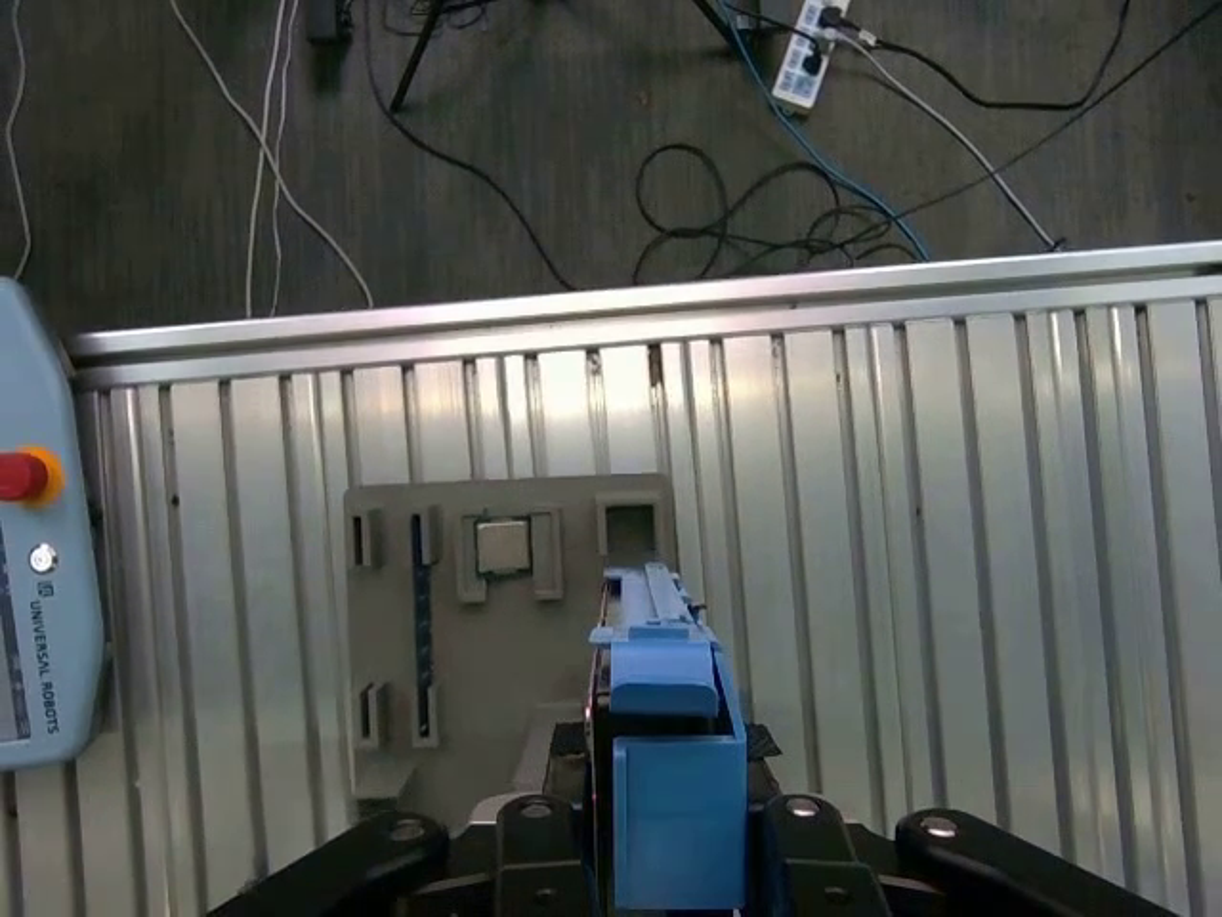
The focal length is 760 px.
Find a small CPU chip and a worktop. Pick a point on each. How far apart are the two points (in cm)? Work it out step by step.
Small CPU chip: at (503, 549), depth ≈ 47.0 cm
Worktop: at (953, 572), depth ≈ 49.0 cm
Difference in the image plane ≈ 29.0 cm
Depth difference = 49.0 − 47.0 = 2.0 cm
Straight-line distance = √(difference in the image plane² + depth difference²) = √(29.0² + 2.0²) = 29.1 cm
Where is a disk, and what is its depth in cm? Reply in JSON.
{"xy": [669, 765], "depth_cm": 12.0}
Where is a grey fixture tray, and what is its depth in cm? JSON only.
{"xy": [506, 667], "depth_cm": 47.8}
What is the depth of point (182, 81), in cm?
134.9
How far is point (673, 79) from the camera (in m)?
1.346
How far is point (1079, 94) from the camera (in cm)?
136.1
